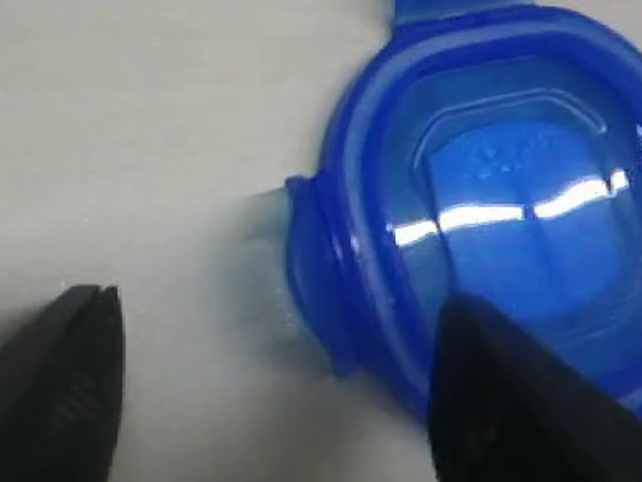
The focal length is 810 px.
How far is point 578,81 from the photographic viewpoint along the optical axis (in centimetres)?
17.0

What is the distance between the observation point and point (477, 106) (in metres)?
0.163

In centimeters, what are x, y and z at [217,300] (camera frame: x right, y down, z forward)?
(-1.9, 1.1, 14.6)

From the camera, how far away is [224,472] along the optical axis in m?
0.143

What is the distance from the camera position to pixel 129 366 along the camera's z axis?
0.139 meters

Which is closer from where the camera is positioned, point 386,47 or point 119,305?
point 119,305

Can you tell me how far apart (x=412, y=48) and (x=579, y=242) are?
0.051 m

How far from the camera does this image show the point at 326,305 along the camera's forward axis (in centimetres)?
14.5

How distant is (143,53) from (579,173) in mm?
91

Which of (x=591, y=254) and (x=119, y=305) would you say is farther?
(x=591, y=254)

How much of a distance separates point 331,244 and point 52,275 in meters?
0.048

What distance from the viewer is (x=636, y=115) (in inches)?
6.70

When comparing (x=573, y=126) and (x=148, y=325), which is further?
(x=573, y=126)

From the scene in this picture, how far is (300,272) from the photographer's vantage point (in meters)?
0.145

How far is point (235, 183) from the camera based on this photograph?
0.150 meters

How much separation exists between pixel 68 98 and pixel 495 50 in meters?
0.084

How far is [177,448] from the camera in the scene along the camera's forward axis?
140 millimetres

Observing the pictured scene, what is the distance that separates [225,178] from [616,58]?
84 millimetres

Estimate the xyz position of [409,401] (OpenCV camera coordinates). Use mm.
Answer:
(15, 28, 145)

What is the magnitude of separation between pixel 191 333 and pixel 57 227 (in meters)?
0.029

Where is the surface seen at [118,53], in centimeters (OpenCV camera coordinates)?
(-3.7, -3.4, 14.7)
